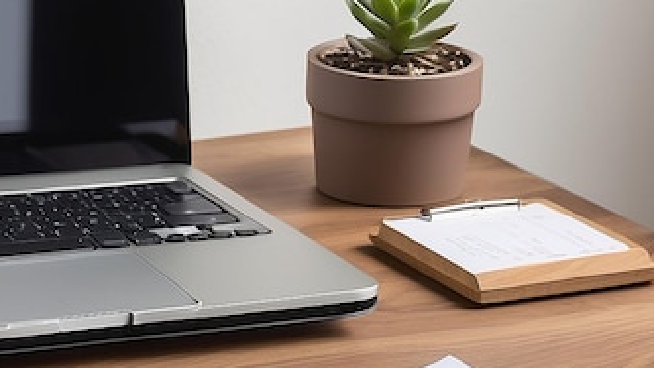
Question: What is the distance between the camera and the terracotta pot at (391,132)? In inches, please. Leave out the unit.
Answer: 57

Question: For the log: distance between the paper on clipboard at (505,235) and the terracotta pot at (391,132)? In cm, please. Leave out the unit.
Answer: 9

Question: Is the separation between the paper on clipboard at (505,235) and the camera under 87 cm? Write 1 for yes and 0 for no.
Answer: 0

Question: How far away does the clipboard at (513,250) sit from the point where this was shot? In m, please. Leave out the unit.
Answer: 1.37

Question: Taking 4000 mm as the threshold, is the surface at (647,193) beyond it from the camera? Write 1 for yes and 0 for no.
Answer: 0

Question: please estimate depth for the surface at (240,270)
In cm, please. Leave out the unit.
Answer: 131

